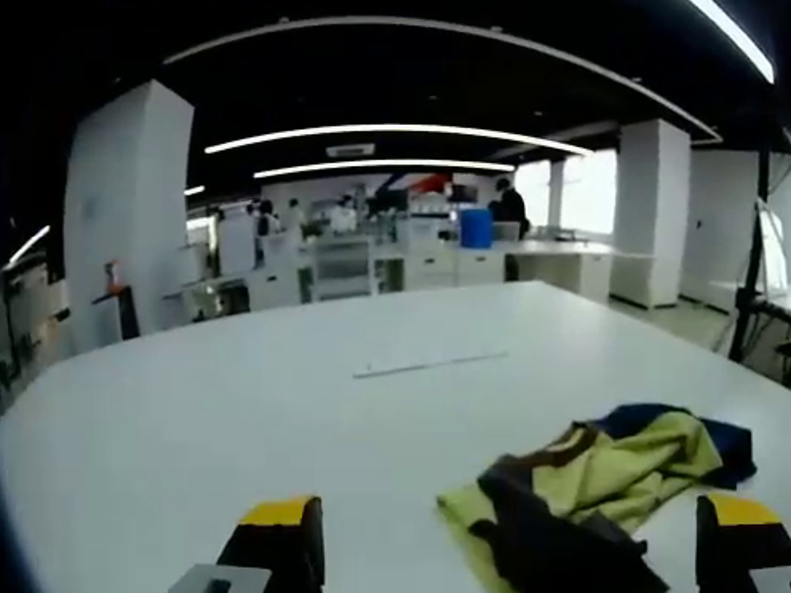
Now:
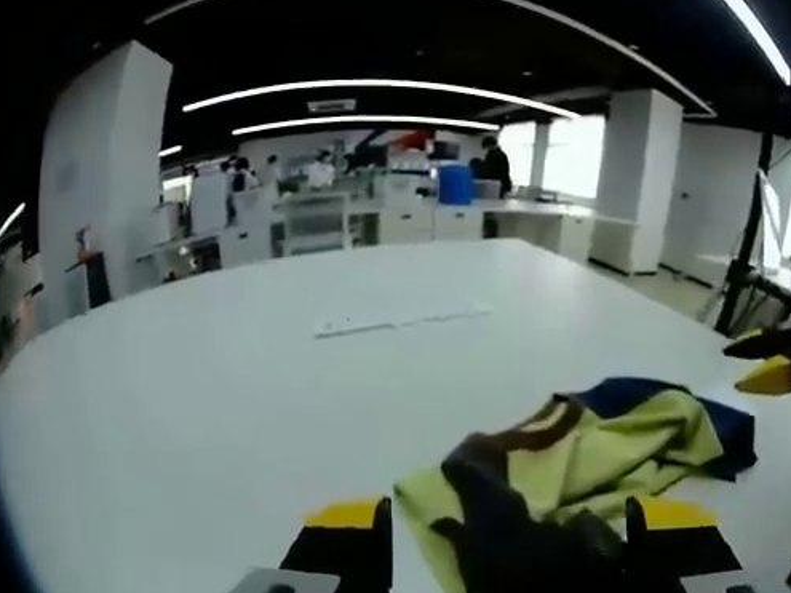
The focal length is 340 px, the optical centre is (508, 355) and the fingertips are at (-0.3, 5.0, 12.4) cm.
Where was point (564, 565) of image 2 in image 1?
[581, 552]
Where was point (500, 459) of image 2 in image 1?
[527, 474]
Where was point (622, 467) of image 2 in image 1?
[630, 478]
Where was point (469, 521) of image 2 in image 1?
[501, 522]
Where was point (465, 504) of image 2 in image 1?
[498, 509]
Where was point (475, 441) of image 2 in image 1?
[506, 461]
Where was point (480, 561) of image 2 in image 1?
[510, 554]
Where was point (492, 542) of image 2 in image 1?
[522, 539]
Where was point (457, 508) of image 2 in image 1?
[491, 512]
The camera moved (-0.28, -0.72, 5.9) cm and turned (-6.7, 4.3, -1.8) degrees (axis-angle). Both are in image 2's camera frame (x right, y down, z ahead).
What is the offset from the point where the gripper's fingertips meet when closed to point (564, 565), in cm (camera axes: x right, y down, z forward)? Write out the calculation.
In image 1: (581, 552)
Lens distortion: noticeable, but triangulation still works here
Corrected for the turn = (581, 552) rotated by (6.7, -4.3, 1.8) degrees = (546, 502)
Disparity in y = 502 - 565 = -63 px
Pixels from centre = 502 - 355 = 147 px
Depth = (focal length * move down - pixels from centre * move ahead) / disparity = (340 * (-0.72) - 147 * 5.9) / (-63) = (-244.8 - 867.3) / (-63) = -1112.1 / (-63) = 17.7 cm
Right of the camera ~ 3.4 cm
Down from the camera ~ 12.8 cm
Offset = (right, down, depth) - fingertips = (3.4, 12.8, 17.7) - (-0.3, 5.0, 12.4) = (3.7, 7.8, 5.3) cm
Between the fingers? no
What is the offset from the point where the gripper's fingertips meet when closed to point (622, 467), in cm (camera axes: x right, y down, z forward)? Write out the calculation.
In image 1: (630, 478)
Lens distortion: too large to triangulate
Depth ~ 26.2 cm
Right of the camera ~ 9.5 cm
Down from the camera ~ 9.4 cm
Offset = (right, down, depth) - fingertips = (9.5, 9.4, 26.2) - (-0.3, 5.0, 12.4) = (9.8, 4.4, 13.8) cm
Between the fingers? no
